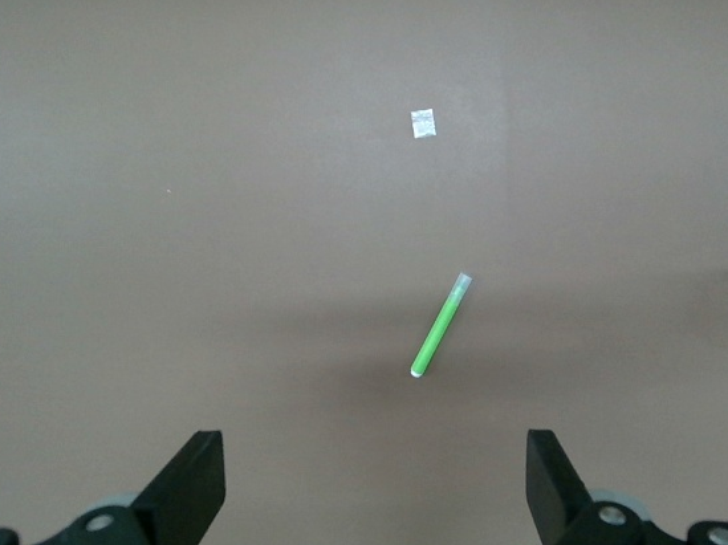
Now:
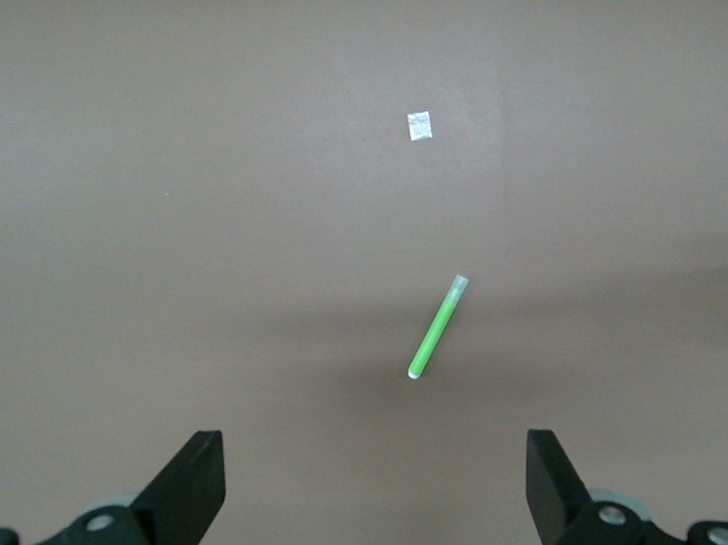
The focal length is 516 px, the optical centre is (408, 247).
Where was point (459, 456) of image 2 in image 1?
[461, 455]
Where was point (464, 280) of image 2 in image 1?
[468, 278]
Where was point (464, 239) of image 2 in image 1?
[468, 237]
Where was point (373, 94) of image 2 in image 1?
[376, 91]
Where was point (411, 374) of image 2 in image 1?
[414, 373]
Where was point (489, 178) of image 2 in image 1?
[493, 176]
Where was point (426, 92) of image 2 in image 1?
[430, 89]
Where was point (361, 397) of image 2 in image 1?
[363, 395]
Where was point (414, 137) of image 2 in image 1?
[417, 134]
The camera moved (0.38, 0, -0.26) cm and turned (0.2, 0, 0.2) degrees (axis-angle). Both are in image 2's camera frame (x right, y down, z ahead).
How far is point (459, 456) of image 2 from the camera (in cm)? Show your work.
Match in image 1: (461, 455)
Lens distortion: small
Without the rotation = (461, 455) rotated by (-0.2, 0, -0.2) degrees = (462, 457)
Disparity in x = 462 - 459 = 3 px, too small to triangulate
Depth by eye ≈ 61.0 cm
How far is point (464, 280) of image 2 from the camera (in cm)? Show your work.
Match in image 1: (468, 278)
Lens distortion: small
Without the rotation = (468, 278) rotated by (-0.2, 0, -0.2) degrees = (468, 280)
Disparity in x = 468 - 464 = 4 px, too small to triangulate
Depth by eye ≈ 58.9 cm
